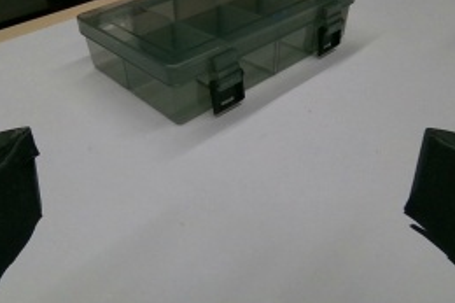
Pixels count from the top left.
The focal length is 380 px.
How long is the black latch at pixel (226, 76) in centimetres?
3.9 cm
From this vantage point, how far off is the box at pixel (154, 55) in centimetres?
24.7 cm
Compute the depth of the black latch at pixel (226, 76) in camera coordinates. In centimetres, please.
25.1 cm
